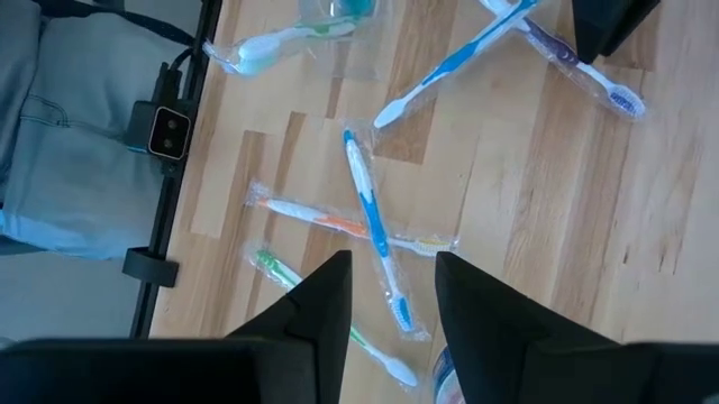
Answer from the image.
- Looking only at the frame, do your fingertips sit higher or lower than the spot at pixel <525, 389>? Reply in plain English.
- The fingertips are higher in the frame.
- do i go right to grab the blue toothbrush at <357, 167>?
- no
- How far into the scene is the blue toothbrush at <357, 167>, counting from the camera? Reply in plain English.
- That's 32.8 cm.
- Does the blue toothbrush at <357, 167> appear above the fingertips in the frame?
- Yes.
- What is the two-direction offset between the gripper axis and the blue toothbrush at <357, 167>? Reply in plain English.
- Move 1.2 cm to the left and 3.0 cm down.
